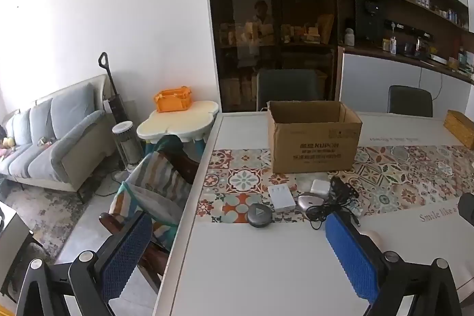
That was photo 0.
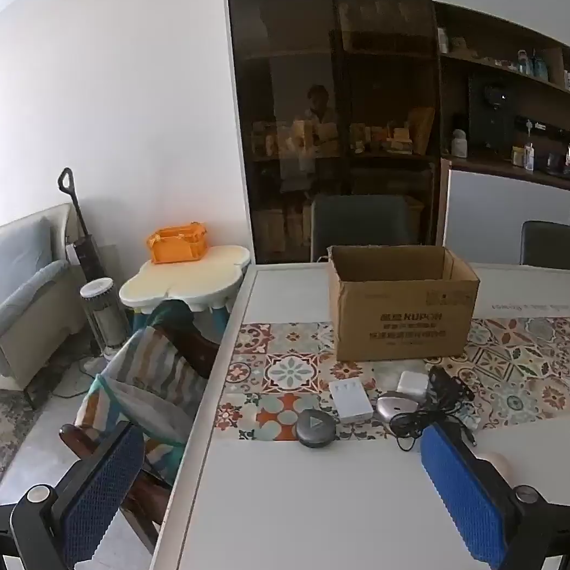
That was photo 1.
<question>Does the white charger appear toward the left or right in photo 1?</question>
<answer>right</answer>
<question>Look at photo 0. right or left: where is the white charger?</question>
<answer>right</answer>
